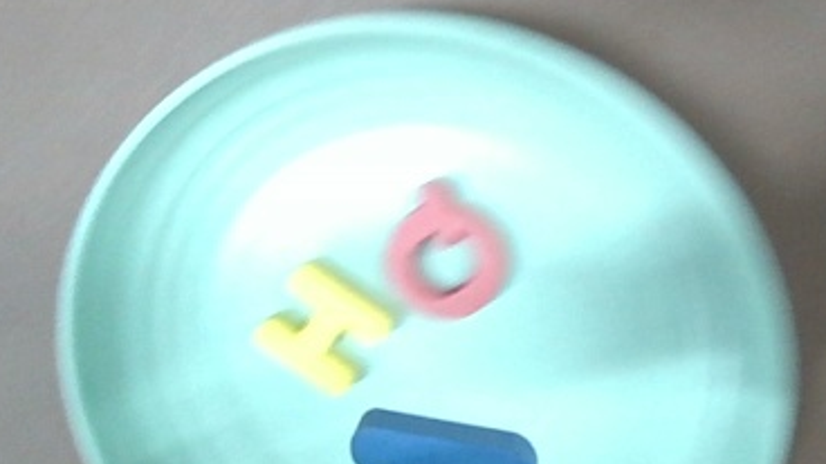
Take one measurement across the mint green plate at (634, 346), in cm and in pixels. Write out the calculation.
Real span ≈ 19.7 cm
Opposite edges: (61, 299), (788, 319)
Apparent span = sqrt((788 - 61)^2 + (319 - 299)^2) = 727 px
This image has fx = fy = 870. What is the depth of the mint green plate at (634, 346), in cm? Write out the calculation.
Distance from the camera = focal length * real span / apparent span = 870 * 19.7 / 727 = 23.6 cm
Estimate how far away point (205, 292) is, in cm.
25.6
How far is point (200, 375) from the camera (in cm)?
26.4
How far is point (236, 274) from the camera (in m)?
0.254
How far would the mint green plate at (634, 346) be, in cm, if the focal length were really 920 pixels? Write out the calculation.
Distance from the camera = focal length * real span / apparent span = 920 * 19.7 / 727 = 24.9 cm
